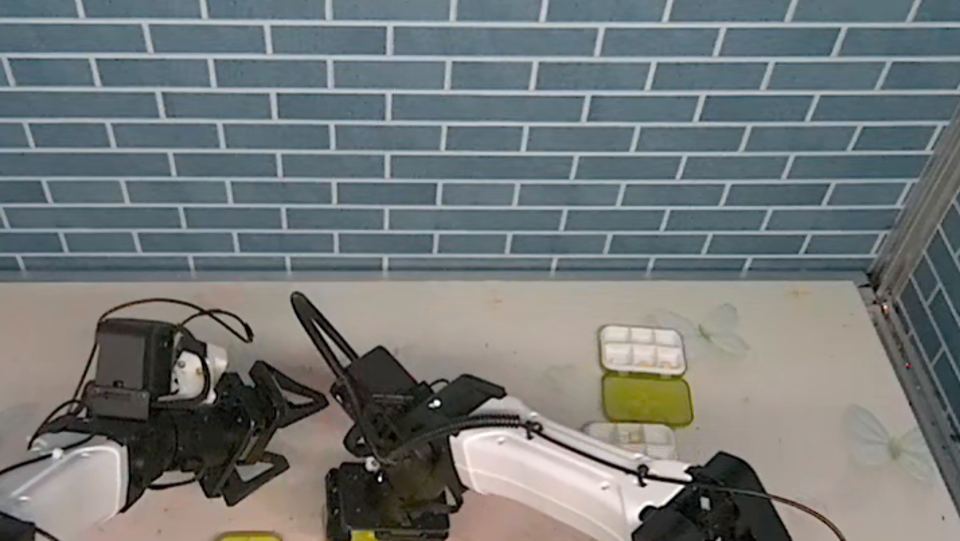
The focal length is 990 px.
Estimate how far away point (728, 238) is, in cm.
123.7
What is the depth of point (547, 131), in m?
1.10
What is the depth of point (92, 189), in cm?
117.1
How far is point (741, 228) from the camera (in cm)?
122.4
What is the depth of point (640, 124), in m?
1.10
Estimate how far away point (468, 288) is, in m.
1.24
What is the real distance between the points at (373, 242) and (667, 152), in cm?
36.5
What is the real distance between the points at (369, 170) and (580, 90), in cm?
25.2
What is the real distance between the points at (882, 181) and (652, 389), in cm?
37.3
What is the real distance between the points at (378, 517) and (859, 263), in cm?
77.4
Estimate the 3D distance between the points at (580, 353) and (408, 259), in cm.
25.5
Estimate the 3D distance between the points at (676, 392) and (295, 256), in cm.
49.8
